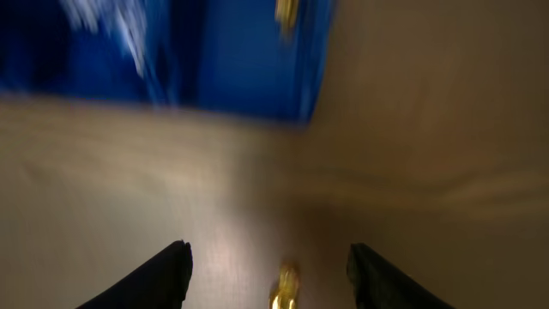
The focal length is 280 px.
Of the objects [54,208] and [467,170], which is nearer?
[54,208]

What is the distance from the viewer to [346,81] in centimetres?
24.6

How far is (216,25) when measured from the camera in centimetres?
23.7

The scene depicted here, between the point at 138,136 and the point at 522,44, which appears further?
the point at 522,44

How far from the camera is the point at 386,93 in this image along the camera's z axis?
0.25 m

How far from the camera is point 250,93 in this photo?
235 millimetres

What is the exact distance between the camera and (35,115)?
22.6 centimetres

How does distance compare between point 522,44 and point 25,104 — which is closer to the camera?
point 25,104

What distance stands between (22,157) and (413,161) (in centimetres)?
32.5

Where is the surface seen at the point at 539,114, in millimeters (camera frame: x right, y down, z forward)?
(245, -39, 257)

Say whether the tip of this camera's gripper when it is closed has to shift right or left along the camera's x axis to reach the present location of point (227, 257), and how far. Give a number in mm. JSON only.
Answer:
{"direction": "left", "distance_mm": 37}

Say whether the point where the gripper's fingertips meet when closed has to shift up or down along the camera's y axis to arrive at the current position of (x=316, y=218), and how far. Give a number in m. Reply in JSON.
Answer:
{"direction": "down", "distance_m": 0.021}

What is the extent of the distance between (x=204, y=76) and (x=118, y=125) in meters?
0.08

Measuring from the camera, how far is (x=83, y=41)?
0.709 feet

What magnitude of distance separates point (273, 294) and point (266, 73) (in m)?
0.18

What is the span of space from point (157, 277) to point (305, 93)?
15.1 cm

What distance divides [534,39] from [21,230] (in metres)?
0.48

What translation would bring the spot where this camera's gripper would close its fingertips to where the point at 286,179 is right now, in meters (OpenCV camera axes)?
(0.011, -0.012, 0.137)

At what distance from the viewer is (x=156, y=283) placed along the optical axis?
0.07 m

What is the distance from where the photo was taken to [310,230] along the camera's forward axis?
0.24 m

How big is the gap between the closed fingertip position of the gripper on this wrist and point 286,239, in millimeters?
140

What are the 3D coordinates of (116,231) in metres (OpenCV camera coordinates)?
(-0.126, 0.060, 0.225)

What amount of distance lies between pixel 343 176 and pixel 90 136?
21.2cm

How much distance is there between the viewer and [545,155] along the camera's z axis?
255 mm

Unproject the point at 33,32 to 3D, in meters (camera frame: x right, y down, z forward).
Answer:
(-0.162, -0.085, 0.189)
